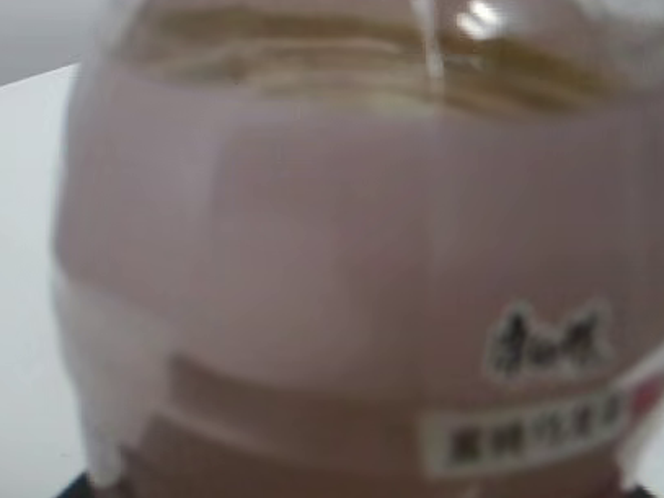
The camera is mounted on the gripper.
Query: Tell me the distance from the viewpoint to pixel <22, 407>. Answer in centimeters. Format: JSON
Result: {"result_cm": 23.9}
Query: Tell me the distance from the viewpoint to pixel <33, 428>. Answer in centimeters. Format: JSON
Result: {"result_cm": 23.3}
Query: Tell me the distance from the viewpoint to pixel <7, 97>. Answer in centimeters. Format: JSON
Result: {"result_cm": 44.9}
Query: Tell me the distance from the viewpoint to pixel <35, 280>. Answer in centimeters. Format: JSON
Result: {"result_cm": 29.7}
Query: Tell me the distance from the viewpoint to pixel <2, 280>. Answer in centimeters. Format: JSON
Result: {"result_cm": 29.5}
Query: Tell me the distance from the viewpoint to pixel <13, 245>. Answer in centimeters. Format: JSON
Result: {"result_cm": 31.5}
